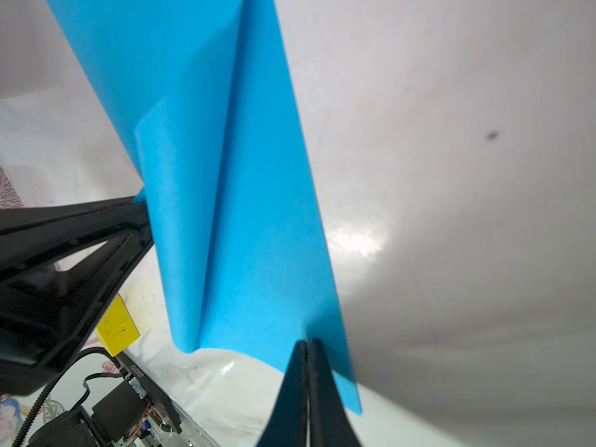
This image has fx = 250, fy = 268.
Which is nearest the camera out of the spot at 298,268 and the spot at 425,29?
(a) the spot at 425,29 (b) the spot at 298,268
(a)
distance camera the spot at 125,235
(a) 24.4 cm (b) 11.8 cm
(b)
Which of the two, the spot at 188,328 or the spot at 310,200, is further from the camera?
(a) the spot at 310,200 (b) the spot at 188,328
(b)
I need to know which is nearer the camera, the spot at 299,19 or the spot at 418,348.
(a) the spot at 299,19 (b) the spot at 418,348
(a)
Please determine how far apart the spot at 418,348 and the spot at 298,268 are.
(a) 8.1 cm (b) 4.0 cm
(b)
